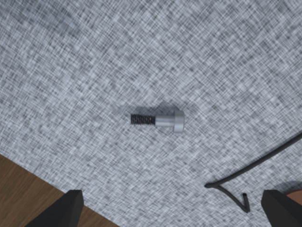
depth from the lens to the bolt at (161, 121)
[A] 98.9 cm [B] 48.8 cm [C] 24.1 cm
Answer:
[C]
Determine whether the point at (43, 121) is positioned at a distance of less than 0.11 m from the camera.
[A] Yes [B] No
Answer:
[B]
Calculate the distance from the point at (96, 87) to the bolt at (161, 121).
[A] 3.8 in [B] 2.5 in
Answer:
[A]
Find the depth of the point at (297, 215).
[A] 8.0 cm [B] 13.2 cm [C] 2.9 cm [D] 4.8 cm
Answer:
[A]
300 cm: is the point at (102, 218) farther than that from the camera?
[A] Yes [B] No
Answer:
[B]
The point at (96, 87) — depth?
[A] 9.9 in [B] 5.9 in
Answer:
[A]
